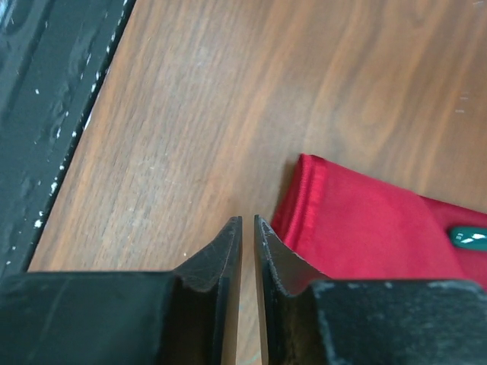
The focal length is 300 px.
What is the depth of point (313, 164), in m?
0.180
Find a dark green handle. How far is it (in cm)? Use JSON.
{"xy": [466, 237], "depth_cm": 20.2}
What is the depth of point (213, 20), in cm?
19.6
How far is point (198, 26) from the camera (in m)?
0.195
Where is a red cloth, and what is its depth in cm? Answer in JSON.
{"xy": [354, 224], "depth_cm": 19.2}
